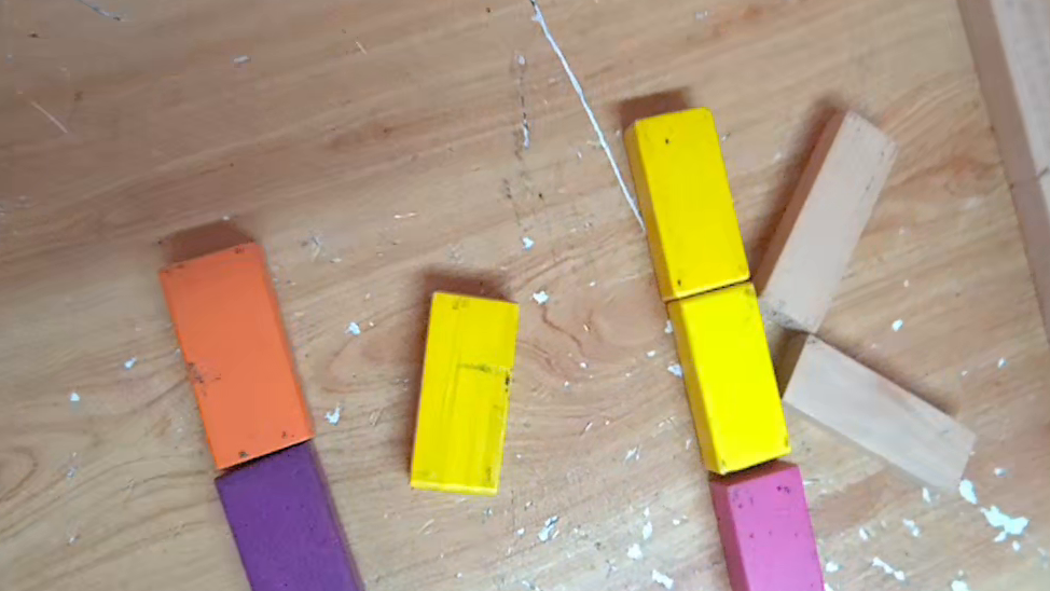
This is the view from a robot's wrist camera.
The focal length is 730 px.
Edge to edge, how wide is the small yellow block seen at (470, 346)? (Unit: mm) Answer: 28 millimetres wide.
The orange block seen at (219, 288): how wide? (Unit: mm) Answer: Around 30 millimetres, I'd say.
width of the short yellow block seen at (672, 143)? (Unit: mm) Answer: Best guess: 33 millimetres.
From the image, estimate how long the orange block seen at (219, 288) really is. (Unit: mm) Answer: Roughly 60 millimetres at its longest.
